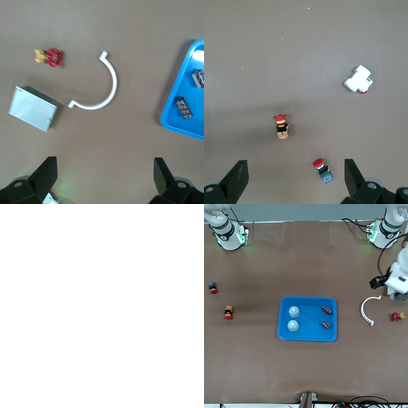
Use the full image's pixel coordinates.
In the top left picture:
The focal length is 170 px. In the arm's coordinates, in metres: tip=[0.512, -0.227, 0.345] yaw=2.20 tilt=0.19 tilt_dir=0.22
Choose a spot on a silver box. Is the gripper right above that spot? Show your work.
Silver box: pixel (32, 108)
Spot straight below the gripper: (120, 93)
Error right in the picture ≈ -0.265 m
Error up in the picture ≈ -0.038 m
Picture right, in the arm's axes = (cos(yaw), sin(yaw)) = (cos(2.20), sin(2.20)) = (-0.589, 0.808)
Picture up, in the arm's axes = (-sin(yaw), cos(yaw)) = (-0.808, -0.589)
Move = error right × picture right + error up × picture up = -0.265 × (-0.589, 0.808) + (-0.038) × (-0.808, -0.589) = (0.187, -0.192) m
Target = tip + move = (0.512, -0.227) + (0.187, -0.192) = (0.699, -0.419) m
Length of the move = √(0.187² + (-0.192)²) = 0.268 m
Lined up (within 0.02 m)? 0.268 ≥ 0.02, so no
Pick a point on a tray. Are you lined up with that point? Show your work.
Tray: pixel (178, 123)
Spot straight below the gripper: (120, 93)
Error right in the picture ≈ 0.176 m
Error up in the picture ≈ -0.092 m
Picture right, in the arm's axes = (cos(yaw), sin(yaw)) = (cos(2.20), sin(2.20)) = (-0.589, 0.808)
Picture up, in the arm's axes = (-sin(yaw), cos(yaw)) = (-0.808, -0.589)
Move = error right × picture right + error up × picture up = 0.176 × (-0.589, 0.808) + (-0.092) × (-0.808, -0.589) = (-0.029, 0.196) m
Target = tip + move = (0.512, -0.227) + (-0.029, 0.196) = (0.483, -0.031) m
Length of the move = √((-0.029)² + 0.196²) = 0.198 m
Lined up (within 0.02 m)? 0.198 ≥ 0.02, so no
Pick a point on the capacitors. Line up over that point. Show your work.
Capacitors: pixel (182, 107)
Spot straight below the gripper: (120, 93)
Error right in the picture ≈ 0.177 m
Error up in the picture ≈ -0.034 m
Picture right, in the arm's axes = (cos(yaw), sin(yaw)) = (cos(2.20), sin(2.20)) = (-0.589, 0.808)
Picture up, in the arm's axes = (-sin(yaw), cos(yaw)) = (-0.808, -0.589)
Move = error right × picture right + error up × picture up = 0.177 × (-0.589, 0.808) + (-0.034) × (-0.808, -0.589) = (-0.077, 0.163) m
Target = tip + move = (0.512, -0.227) + (-0.077, 0.163) = (0.435, -0.064) m
Length of the move = √((-0.077)² + 0.163²) = 0.180 m
Lined up before the move (within 0.02 m)? 0.180 ≥ 0.02, so no
